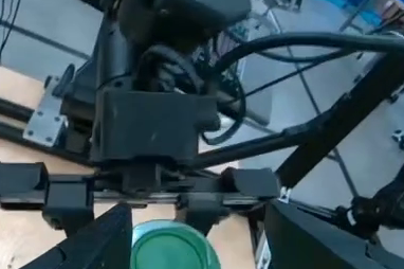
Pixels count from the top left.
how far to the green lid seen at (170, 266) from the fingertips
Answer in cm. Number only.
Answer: 3.7
